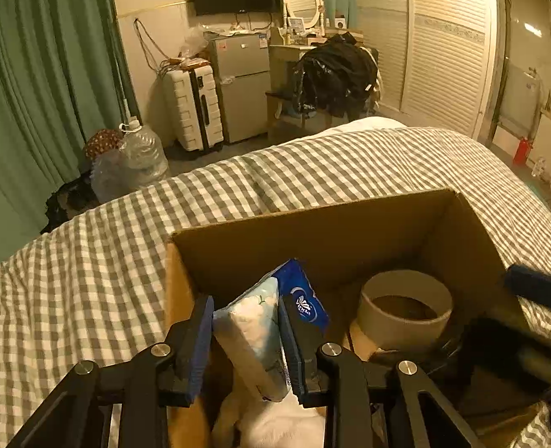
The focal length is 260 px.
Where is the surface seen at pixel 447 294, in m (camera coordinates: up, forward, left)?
(-0.057, 0.181, -0.150)

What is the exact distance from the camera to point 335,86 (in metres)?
1.085

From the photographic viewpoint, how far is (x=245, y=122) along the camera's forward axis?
1.761 meters

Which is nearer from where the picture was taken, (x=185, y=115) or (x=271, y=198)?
(x=271, y=198)

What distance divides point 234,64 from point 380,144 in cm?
145.1

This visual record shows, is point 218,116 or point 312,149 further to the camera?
point 218,116

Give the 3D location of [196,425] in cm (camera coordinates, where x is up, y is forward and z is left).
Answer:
(-10.3, 9.9, 3.7)

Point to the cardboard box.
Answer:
(297, 237)

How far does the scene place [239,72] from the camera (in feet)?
4.943

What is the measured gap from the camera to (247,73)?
1547 mm

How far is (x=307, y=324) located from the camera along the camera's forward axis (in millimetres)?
96

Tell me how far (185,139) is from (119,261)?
152.9cm

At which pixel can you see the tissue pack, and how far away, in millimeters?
[255,334], 105 millimeters

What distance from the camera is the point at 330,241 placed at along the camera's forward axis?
17.6 cm

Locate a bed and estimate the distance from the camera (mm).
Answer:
(45,284), 198 mm

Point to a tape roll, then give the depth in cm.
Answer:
[402,306], 21.6 cm

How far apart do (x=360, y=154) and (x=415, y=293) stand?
22.8 centimetres

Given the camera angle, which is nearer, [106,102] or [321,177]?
[321,177]

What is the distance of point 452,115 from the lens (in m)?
1.733

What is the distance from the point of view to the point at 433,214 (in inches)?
7.23

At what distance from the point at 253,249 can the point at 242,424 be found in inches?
4.19
